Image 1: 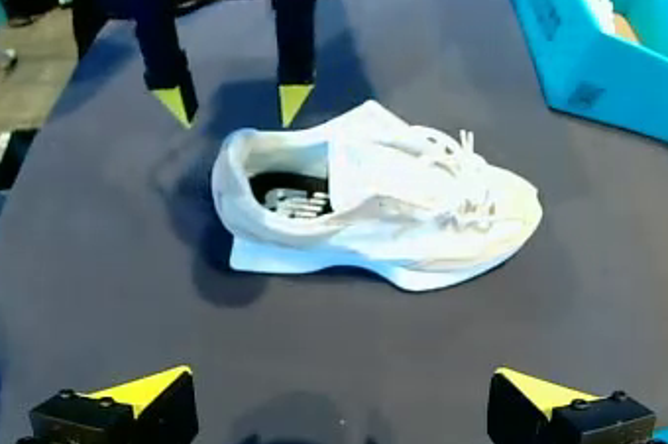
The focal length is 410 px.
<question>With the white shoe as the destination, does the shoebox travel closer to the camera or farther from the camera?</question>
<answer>closer</answer>
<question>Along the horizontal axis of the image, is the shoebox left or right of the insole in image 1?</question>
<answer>right</answer>
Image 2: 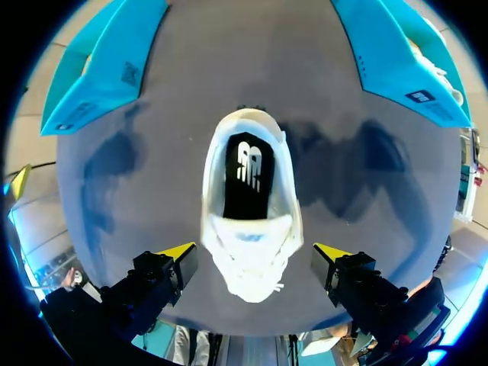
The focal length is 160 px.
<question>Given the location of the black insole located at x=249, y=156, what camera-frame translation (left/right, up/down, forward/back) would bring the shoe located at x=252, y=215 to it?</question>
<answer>0.2 cm to the left, 7.3 cm up, 2.0 cm back</answer>
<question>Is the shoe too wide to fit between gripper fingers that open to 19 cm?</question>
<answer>no</answer>
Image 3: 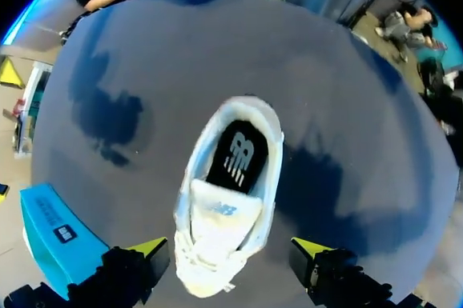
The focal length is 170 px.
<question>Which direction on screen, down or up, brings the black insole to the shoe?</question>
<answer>down</answer>
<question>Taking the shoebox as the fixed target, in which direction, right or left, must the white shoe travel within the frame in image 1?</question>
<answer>right</answer>
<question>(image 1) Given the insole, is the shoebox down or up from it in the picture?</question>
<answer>up</answer>
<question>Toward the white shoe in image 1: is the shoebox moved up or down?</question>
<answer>down</answer>
